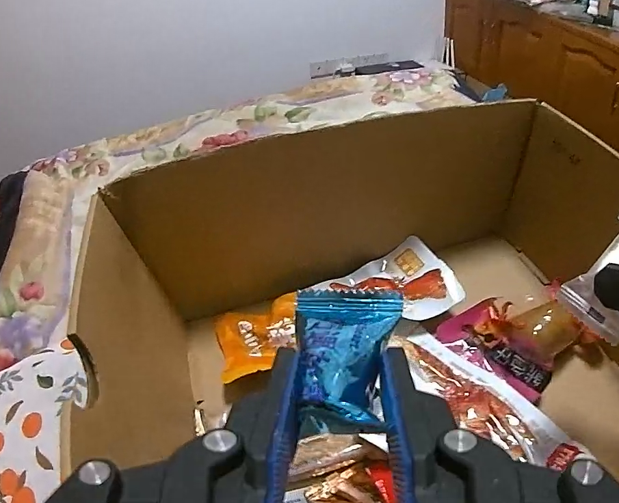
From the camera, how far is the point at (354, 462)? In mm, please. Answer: 208 mm.
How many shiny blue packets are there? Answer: There is one shiny blue packet.
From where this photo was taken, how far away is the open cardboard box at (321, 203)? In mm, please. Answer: 271 mm.
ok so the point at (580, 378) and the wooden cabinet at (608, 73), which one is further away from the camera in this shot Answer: The wooden cabinet at (608, 73).
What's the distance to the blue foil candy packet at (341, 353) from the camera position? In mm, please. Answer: 119 mm.
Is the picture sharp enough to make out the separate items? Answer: Yes, though a little soft
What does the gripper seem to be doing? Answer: Picking up or placing a snack packet
